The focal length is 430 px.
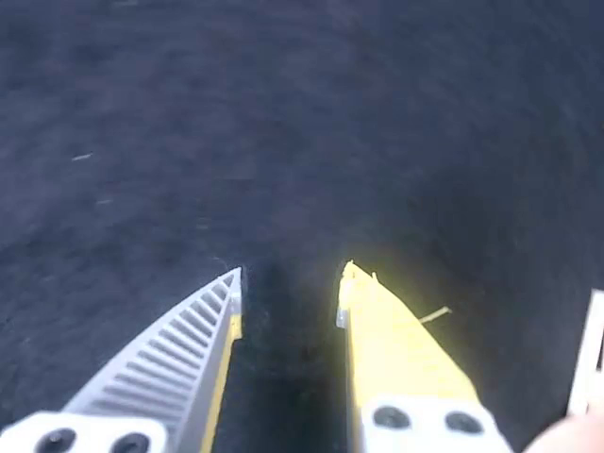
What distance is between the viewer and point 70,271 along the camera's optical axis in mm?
135

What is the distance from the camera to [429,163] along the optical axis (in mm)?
150

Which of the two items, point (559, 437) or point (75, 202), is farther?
point (559, 437)

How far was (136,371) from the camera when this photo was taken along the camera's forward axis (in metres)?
0.087

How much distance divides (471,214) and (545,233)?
0.098ft

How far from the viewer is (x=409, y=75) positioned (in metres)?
0.147

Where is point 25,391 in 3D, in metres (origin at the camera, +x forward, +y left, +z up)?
(0.134, 0.087, -0.052)

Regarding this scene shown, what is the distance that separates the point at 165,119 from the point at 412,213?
0.089 metres

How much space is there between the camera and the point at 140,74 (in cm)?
13.5

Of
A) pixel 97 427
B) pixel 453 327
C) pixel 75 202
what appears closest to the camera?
pixel 97 427

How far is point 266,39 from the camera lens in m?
0.140

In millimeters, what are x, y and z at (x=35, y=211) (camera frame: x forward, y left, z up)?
(133, 82, 5)

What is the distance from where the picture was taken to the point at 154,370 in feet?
0.286

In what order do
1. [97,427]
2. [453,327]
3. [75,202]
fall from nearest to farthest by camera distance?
[97,427] < [75,202] < [453,327]

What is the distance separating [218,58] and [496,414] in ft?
0.531

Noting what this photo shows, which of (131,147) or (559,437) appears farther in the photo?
(559,437)

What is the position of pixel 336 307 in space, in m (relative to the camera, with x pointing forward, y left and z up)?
(0.148, -0.012, -0.028)

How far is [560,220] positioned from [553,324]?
0.039m

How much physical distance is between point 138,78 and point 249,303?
0.080 m

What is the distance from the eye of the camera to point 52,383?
136 millimetres

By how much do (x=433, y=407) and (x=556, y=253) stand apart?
0.362 ft

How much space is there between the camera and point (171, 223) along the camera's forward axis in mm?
139

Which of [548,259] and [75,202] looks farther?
[548,259]
